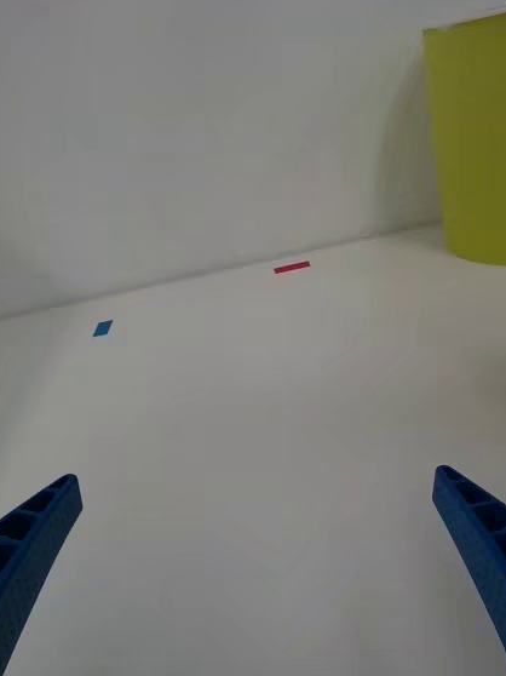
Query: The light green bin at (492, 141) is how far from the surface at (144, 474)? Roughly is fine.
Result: roughly 422 millimetres
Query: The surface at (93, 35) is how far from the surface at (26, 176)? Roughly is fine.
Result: roughly 176 millimetres
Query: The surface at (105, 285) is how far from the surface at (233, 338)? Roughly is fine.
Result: roughly 252 millimetres
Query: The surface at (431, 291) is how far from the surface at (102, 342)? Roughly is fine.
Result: roughly 367 millimetres
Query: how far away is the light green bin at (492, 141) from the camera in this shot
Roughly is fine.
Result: roughly 437 millimetres
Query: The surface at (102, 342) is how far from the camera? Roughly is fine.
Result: roughly 552 millimetres
